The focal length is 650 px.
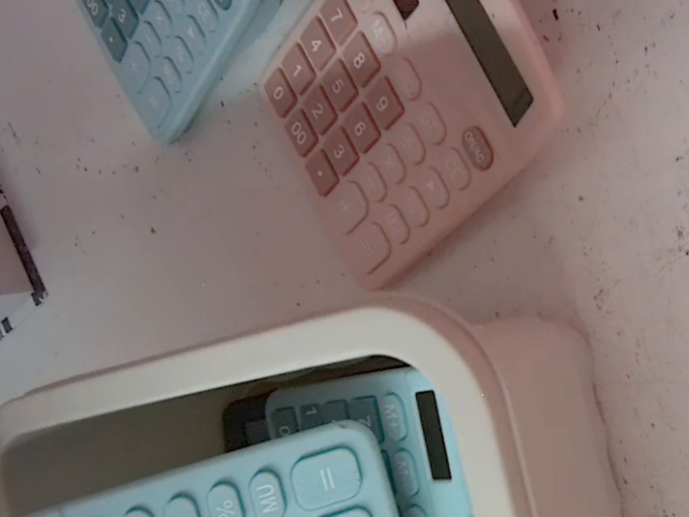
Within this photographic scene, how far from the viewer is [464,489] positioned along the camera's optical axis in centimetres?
24.0

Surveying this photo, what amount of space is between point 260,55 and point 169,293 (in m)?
0.147

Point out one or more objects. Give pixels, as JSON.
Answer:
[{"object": "cream storage box", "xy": [549, 509]}]

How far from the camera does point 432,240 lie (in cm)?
30.3

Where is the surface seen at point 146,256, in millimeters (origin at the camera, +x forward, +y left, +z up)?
(451, 111, -2)

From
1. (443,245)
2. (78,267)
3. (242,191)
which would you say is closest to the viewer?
(443,245)

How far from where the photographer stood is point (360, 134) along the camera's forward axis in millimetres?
320

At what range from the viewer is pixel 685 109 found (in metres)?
0.243

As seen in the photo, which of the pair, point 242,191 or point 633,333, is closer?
point 633,333

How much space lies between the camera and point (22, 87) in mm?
509

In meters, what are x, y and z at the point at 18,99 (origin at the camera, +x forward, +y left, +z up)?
(0.513, 0.195, 0.091)

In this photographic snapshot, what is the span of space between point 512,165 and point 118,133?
27.1cm

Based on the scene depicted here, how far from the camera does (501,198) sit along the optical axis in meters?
0.299

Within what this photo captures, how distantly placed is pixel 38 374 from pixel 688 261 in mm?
455

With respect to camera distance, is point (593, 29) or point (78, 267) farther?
point (78, 267)

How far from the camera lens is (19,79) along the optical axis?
20.08 inches

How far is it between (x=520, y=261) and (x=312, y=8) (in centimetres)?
14.6

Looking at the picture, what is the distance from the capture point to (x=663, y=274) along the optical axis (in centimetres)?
25.3
